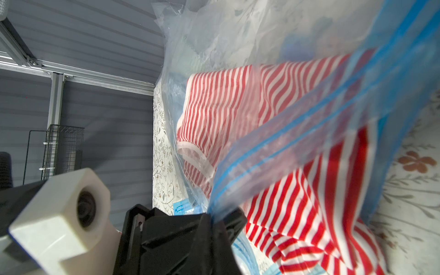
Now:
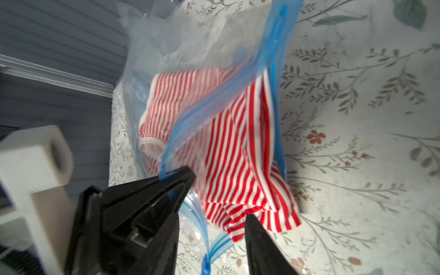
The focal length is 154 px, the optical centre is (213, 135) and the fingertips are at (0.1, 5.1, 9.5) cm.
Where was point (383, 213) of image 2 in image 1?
out of view
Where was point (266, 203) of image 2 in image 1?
[334, 251]
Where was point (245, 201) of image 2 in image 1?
[300, 237]
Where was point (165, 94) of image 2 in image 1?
[201, 96]
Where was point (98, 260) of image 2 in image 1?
out of view
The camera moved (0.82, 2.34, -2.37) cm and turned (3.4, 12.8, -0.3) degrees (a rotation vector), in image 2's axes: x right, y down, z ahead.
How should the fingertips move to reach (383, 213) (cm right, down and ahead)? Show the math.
Match in image 1: out of view, so can't triangulate
Depth by eye: about 12.3 cm
Right of the camera: about 13.7 cm
Down from the camera: about 5.9 cm
Offset = (right, down, depth) - fingertips = (13.7, 5.9, 12.3) - (0.1, 5.1, 9.5) = (13.6, 0.8, 2.8) cm
Between the fingers? no
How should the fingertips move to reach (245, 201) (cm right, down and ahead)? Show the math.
Match in image 1: (300, 237)
Lens distortion: small
Corrected for the turn = (300, 237) rotated by (-3.4, -12.8, 0.3) degrees = (261, 241)
Shift in y = 241 - 201 = 40 px
Pixels from centre = 241 - 135 = 106 px
Depth = (focal length * move down - pixels from centre * move ahead) / shift = (154 * 2.34 - 106 * (-2.37)) / 40 = (360.36 - (-251.22)) / 40 = 611.58 / 40 = 15.3 cm
Right of the camera: about 3.2 cm
Down from the camera: about 6.1 cm
Offset = (right, down, depth) - fingertips = (3.2, 6.1, 15.3) - (0.1, 5.1, 9.5) = (3.1, 1.0, 5.8) cm
Between the fingers? no
